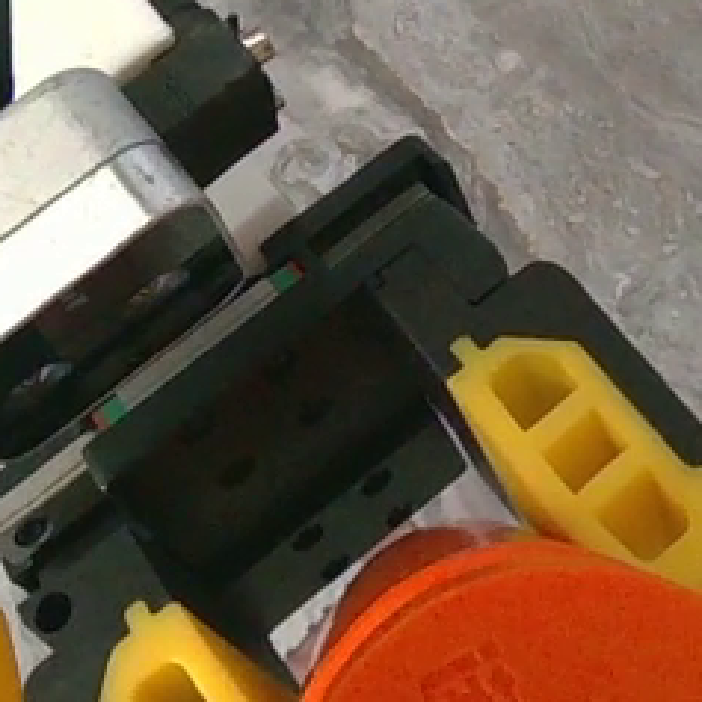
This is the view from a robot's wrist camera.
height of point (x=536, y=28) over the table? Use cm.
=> 0.0
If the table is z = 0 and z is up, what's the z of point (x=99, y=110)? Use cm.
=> 27.0
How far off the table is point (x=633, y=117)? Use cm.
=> 0.0
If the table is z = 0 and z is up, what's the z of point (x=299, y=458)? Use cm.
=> 18.6
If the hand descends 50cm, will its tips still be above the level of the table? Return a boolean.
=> False.
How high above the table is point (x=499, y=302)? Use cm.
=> 20.1
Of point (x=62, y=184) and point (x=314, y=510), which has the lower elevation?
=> point (x=314, y=510)
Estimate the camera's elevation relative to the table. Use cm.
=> 34.8
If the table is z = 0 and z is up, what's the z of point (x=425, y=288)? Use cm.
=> 20.4
